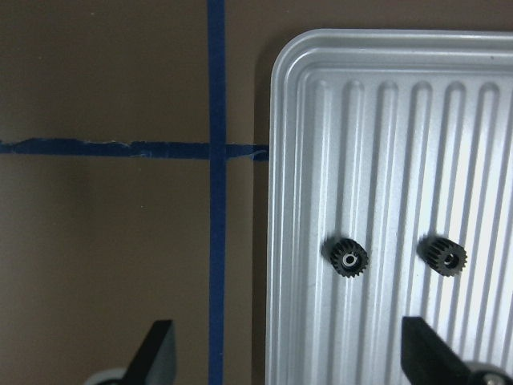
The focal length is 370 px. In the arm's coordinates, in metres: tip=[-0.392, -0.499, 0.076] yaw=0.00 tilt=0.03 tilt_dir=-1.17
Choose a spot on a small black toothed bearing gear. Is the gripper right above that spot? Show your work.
Small black toothed bearing gear: pixel (349, 260)
Going straight down, the gripper lands at: (275, 267)
Gap right in the picture ≈ 0.046 m
Gap up in the picture ≈ 0.004 m
Picture right, in the arm's axes = (cos(yaw), sin(yaw)) = (cos(0.00), sin(0.00)) = (1.000, 0.000)
Picture up, in the arm's axes = (-sin(yaw), cos(yaw)) = (0.000, 1.000)
Move = gap right × picture right + gap up × picture up = 0.046 × (1.000, 0.000) + 0.004 × (0.000, 1.000) = (0.046, 0.004) m
Goal = tip + move = (-0.392, -0.499) + (0.046, 0.004) = (-0.346, -0.495) m
Distance to move = √(0.046² + 0.004²) = 0.046 m
Lined up (within 0.02 m)? 0.046 ≥ 0.02, so no
